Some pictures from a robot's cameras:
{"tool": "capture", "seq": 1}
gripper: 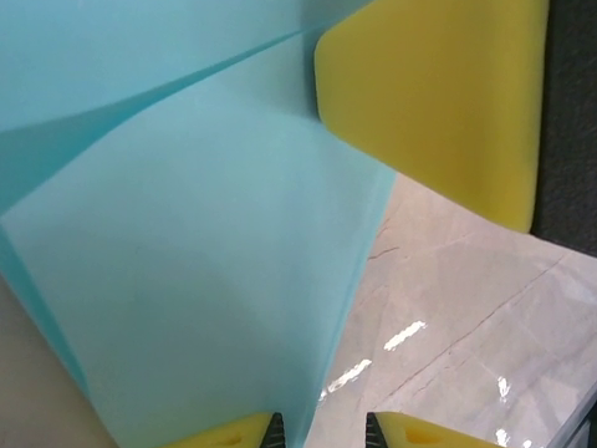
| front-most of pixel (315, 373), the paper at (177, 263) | the paper at (177, 263) |
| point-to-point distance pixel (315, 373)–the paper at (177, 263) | 0.040 m |
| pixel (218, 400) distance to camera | 0.080 m |
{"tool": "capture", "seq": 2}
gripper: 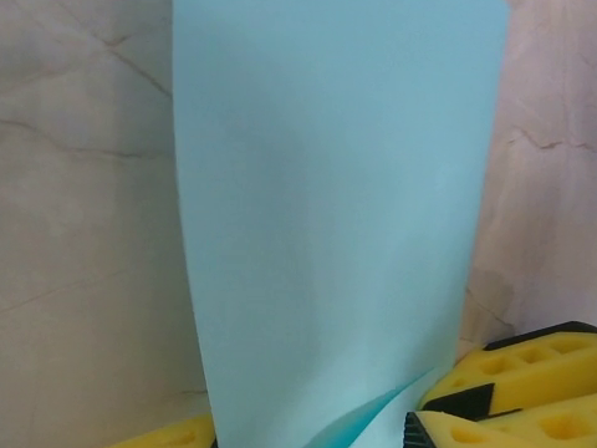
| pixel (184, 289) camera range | 0.093 m |
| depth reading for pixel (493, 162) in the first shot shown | 0.054 m |
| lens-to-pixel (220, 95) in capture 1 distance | 0.071 m |
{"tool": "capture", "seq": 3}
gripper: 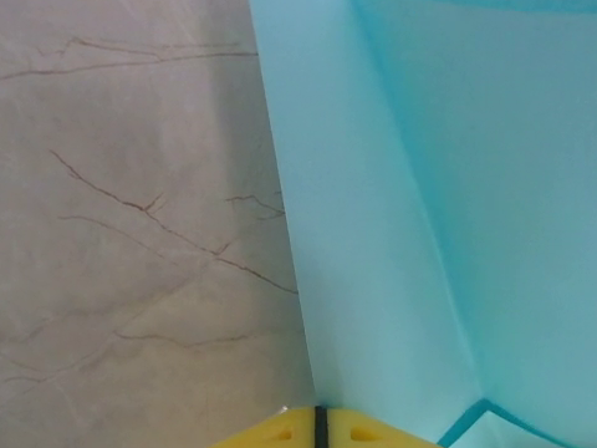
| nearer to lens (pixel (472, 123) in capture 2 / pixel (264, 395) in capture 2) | pixel (264, 395) in capture 2 |
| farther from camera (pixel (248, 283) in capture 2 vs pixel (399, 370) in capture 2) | pixel (399, 370) in capture 2 |
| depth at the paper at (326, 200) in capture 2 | 0.106 m |
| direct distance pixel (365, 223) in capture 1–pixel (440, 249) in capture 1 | 0.030 m |
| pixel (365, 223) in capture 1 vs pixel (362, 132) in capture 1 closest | pixel (362, 132) in capture 1 |
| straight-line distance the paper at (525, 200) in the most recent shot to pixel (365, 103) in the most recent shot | 0.035 m |
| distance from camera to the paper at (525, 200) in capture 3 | 0.088 m |
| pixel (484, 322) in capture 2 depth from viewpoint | 0.155 m |
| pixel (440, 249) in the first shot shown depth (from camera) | 0.117 m |
